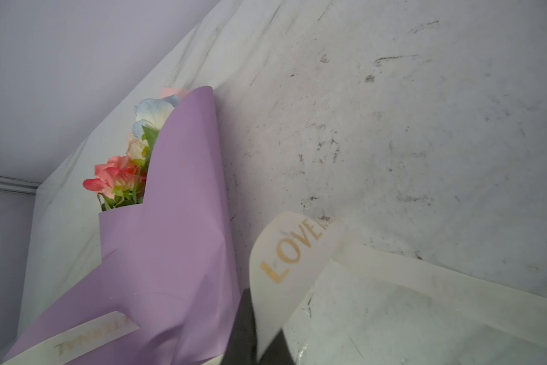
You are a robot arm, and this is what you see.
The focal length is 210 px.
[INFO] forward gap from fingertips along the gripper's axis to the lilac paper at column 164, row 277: 11.1 centimeters.
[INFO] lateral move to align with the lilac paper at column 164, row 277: 10.4 centimeters to the left.
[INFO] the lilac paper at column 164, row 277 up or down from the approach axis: Down.
